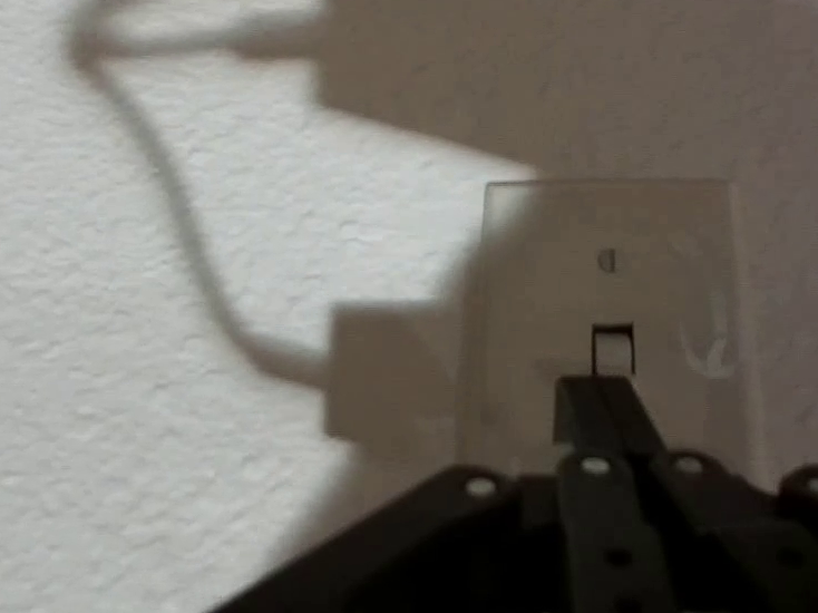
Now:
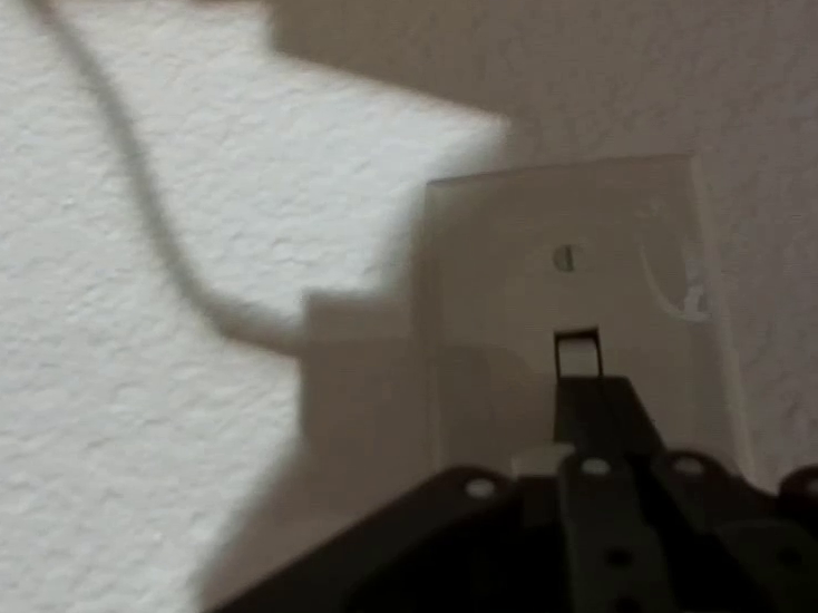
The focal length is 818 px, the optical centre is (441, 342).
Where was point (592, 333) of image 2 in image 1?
[627, 330]
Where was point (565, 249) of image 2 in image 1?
[609, 252]
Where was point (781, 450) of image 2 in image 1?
[790, 453]
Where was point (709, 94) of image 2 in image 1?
[750, 130]
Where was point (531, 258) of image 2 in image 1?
[576, 259]
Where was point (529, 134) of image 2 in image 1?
[583, 153]
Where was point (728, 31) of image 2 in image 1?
[771, 77]
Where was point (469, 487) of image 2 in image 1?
on the gripper
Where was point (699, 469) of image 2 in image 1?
on the gripper
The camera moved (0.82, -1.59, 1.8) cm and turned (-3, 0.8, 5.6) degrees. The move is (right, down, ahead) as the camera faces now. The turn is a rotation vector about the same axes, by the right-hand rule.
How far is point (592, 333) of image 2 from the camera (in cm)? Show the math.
Match in image 1: (627, 330)
Lens distortion: small
Corrected for the turn = (627, 330) rotated by (3, -0.8, -5.6) degrees = (611, 270)
Disparity in y = 270 − 333 = -63 px
Pixels from centre = 270 − 342 = -72 px
Depth = (focal length × move down − pixels from centre × move ahead) ÷ disparity = (818 × (-1.59) − (-72) × 1.8) ÷ (-63) = (-1300.62 − (-129.6)) ÷ (-63) = -1171.02 ÷ (-63) = 18.6 cm
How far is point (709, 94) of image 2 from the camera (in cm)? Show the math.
Match in image 1: (750, 130)
Lens distortion: small
Corrected for the turn = (750, 130) rotated by (3, -0.8, -5.6) degrees = (717, 56)
Disparity in y = 56 − 94 = -38 px
Pixels from centre = 56 − 342 = -286 px
Depth = (focal length × move down − pixels from centre × move ahead) ÷ disparity = (818 × (-1.59) − (-286) × 1.8) ÷ (-38) = (-1300.62 − (-514.8)) ÷ (-38) = -785.82 ÷ (-38) = 20.7 cm
